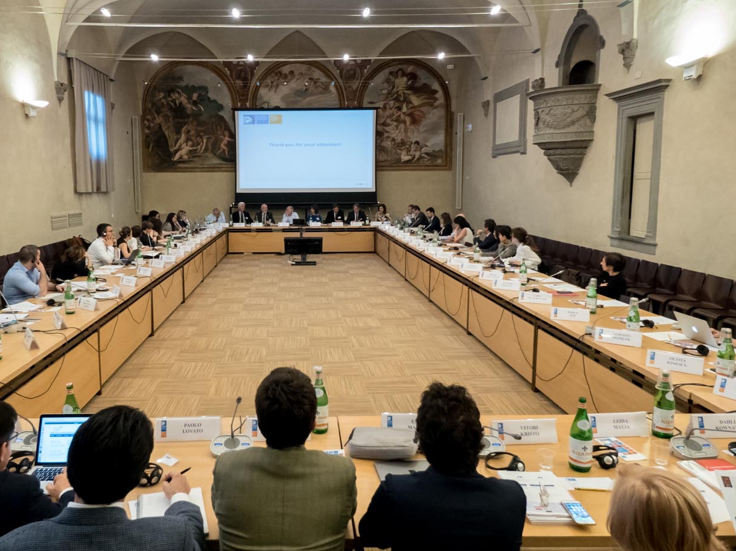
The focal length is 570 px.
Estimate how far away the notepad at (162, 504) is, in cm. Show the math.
Edge pixels: (130, 518), (205, 509)
True span: about 26.4 cm
Span in pixels = sqrt((205 - 130)^2 + (518 - 509)^2) = 76 px
Depth = focal length * true span / span in pixels = 570 * 26.4 / 76 = 198.0 cm
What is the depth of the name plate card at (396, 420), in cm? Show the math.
Edge pixels: (381, 420), (416, 421)
True span: about 15.7 cm
Span in pixels = sqrt((416 - 381)^2 + (421 - 420)^2) = 35 px
Depth = focal length * true span / span in pixels = 570 * 15.7 / 35 = 255.7 cm
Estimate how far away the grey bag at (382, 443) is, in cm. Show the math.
Edge pixels: (346, 443), (417, 446)
True span: about 29.1 cm
Span in pixels = sqrt((417 - 346)^2 + (446 - 443)^2) = 71 px
Depth = focal length * true span / span in pixels = 570 * 29.1 / 71 = 233.6 cm
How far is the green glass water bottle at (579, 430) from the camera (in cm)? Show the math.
Edge pixels: (581, 397), (580, 472)
True span: about 30.0 cm
Span in pixels = sqrt((581 - 580)^2 + (472 - 397)^2) = 75 px
Depth = focal length * true span / span in pixels = 570 * 30.0 / 75 = 228.0 cm
